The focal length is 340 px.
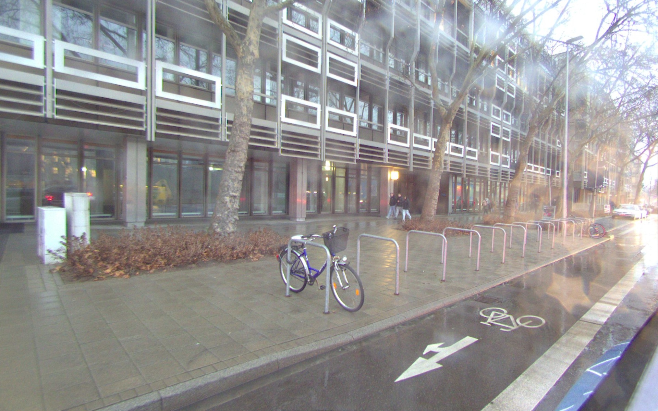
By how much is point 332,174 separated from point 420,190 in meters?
9.86

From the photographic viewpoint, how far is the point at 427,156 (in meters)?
23.0

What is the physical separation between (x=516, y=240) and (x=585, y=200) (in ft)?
159

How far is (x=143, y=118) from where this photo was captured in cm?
1067

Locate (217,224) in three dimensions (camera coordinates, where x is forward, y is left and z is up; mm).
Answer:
(8359, 2633, -531)

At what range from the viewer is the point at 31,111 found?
29.3 ft

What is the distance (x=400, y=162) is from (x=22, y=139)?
1728 centimetres

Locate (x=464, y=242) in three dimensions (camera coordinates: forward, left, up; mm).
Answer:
(11626, -4784, -1349)

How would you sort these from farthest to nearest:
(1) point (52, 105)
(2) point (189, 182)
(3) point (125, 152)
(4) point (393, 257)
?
(2) point (189, 182) > (3) point (125, 152) > (1) point (52, 105) > (4) point (393, 257)

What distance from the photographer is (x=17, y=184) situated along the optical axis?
1653 cm

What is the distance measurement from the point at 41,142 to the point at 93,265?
9864 millimetres

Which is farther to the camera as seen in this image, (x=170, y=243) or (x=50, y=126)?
(x=50, y=126)

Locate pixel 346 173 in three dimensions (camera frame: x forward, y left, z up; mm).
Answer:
(23341, -1539, 1867)

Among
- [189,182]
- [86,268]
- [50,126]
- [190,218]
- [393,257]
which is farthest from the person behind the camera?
[189,182]

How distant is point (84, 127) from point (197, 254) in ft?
23.6

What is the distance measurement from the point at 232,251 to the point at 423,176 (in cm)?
2349

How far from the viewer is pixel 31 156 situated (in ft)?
39.7

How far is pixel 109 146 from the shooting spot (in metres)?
13.8

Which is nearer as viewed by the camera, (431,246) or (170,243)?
(170,243)

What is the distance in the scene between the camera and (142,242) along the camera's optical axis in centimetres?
743

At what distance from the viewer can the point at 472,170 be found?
95.9 ft

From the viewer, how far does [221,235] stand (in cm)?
833

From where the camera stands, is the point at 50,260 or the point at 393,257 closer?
the point at 50,260
